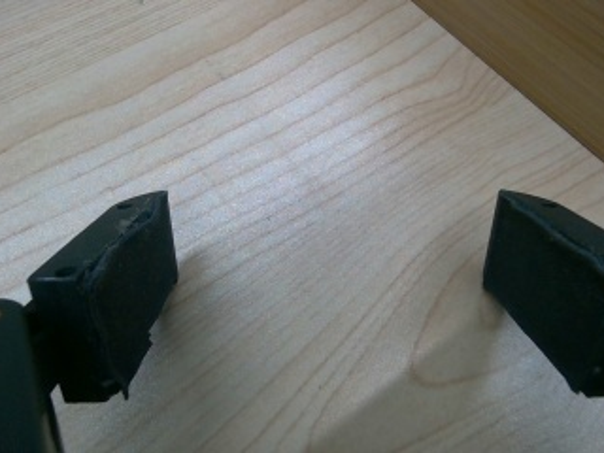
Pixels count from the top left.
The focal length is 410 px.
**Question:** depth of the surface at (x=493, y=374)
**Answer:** 9.1 centimetres

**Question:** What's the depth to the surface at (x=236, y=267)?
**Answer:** 10.2 centimetres

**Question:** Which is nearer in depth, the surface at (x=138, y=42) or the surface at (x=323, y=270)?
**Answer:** The surface at (x=323, y=270)

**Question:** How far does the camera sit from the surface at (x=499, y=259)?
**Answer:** 8.4 centimetres

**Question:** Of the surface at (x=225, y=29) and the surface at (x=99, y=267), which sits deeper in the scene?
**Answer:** The surface at (x=225, y=29)

